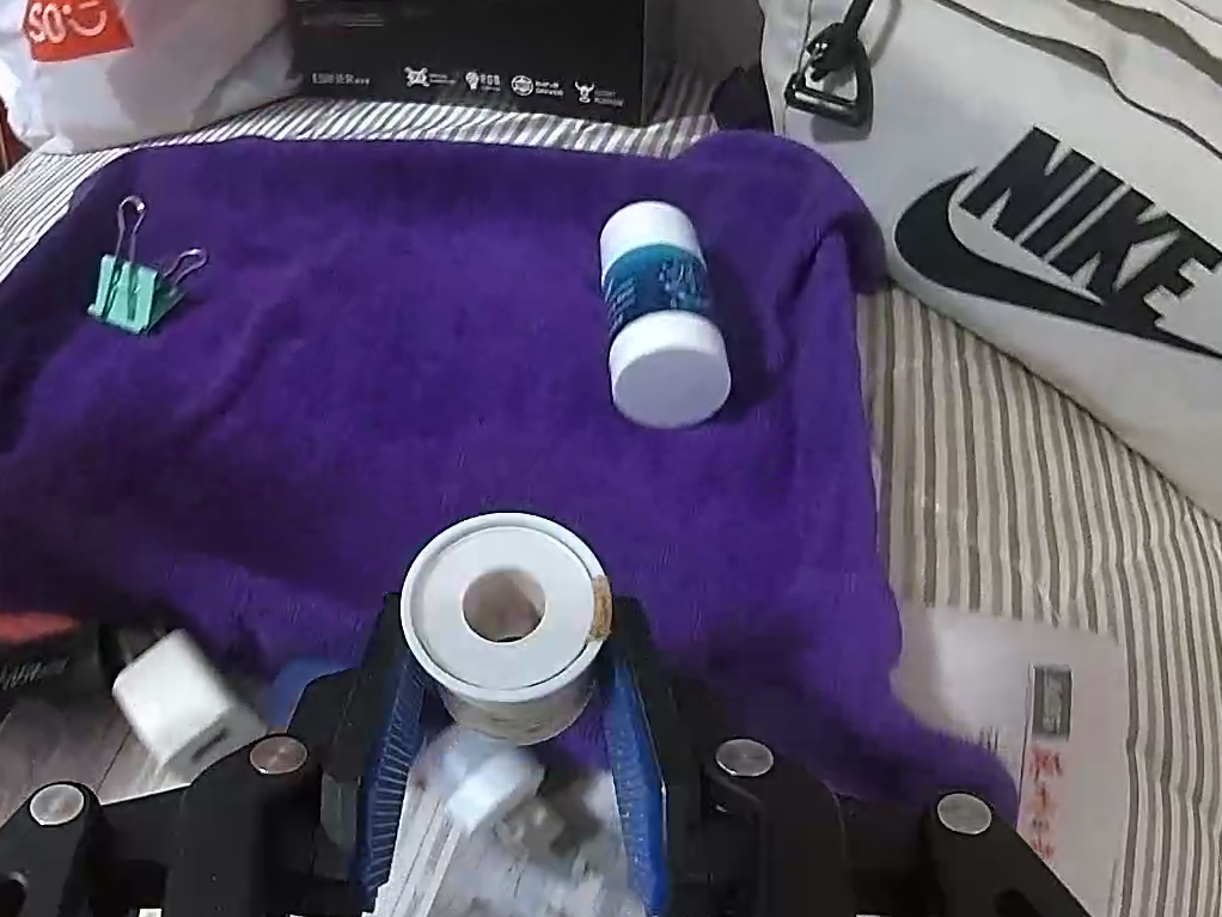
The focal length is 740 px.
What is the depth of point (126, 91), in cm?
36.1
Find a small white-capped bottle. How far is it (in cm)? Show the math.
Pixel: (660, 311)
Edge pixels: (608, 320), (715, 310)
Apparent size = sqrt((715 - 608)**2 + (320 - 310)**2) = 107 px
Real size ~ 3.3 cm
Distance = focal length * real size / apparent size = 740 * 3.3 / 107 = 22.8 cm
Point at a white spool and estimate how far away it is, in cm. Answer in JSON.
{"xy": [505, 616], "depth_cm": 10.7}
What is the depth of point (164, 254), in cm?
31.1
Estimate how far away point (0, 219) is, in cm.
37.9
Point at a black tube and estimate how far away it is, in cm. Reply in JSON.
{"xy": [14, 676], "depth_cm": 16.9}
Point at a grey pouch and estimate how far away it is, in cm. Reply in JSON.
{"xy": [1097, 215], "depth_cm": 17.8}
